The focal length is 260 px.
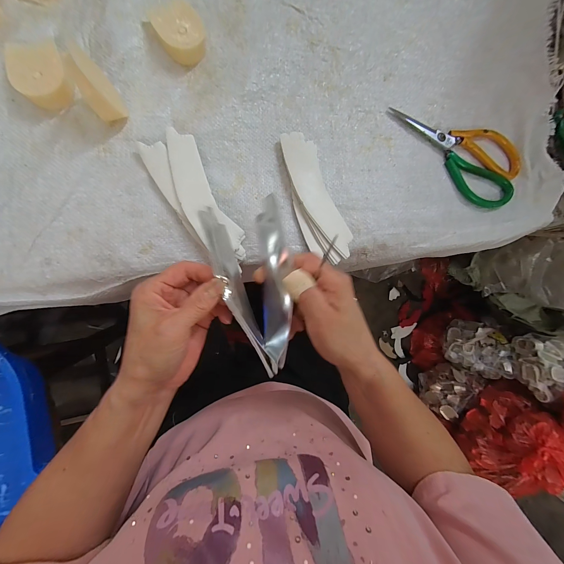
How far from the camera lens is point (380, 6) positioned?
1.142 feet

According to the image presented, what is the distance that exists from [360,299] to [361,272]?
13.7 centimetres

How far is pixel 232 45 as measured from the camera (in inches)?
11.90

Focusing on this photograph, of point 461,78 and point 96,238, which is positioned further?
point 461,78

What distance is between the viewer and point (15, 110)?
0.266 m

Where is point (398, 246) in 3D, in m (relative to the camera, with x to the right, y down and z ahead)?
(0.151, -0.045, 0.333)

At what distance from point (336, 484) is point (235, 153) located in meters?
0.339

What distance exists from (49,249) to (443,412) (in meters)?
1.165

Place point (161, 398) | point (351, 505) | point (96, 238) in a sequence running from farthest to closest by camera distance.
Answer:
point (96, 238)
point (161, 398)
point (351, 505)

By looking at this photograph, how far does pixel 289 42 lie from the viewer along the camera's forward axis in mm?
313

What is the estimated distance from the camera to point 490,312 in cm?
99.1

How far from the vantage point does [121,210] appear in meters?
0.277

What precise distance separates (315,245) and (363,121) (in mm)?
176

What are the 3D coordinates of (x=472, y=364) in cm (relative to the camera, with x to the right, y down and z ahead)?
(67.5, 29.4, 91.7)

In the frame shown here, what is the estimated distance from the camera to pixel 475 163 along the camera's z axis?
34.9 centimetres

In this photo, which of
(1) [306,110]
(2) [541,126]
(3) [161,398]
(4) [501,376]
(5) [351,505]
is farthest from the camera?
(4) [501,376]

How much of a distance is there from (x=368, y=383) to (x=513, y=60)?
49.0 centimetres

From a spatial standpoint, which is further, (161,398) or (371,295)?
(371,295)

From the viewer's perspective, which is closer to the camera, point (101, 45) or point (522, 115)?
point (101, 45)

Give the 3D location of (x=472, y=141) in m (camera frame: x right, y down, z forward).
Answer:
(0.253, -0.187, 0.344)

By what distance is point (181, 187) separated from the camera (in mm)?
275

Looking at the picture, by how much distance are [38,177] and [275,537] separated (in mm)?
381

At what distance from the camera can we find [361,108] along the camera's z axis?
33.0 centimetres
